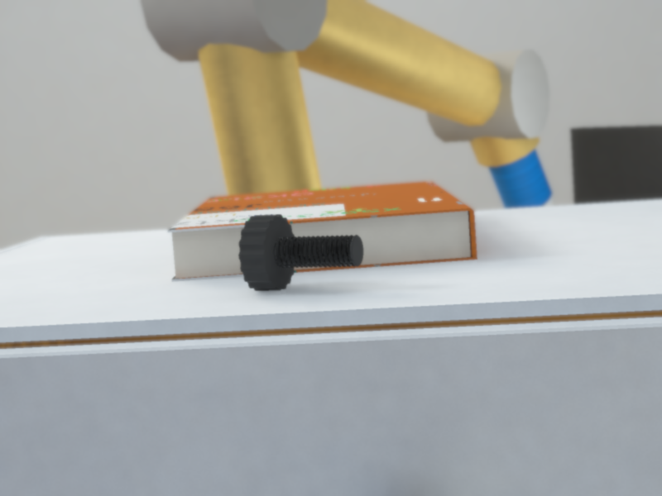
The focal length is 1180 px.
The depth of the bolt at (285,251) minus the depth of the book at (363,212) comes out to -7 cm.
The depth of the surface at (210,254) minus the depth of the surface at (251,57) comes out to -41 cm.
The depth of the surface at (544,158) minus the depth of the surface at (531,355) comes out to 375 cm.
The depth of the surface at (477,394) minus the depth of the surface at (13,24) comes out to -424 cm.
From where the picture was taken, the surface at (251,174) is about 92 cm away.
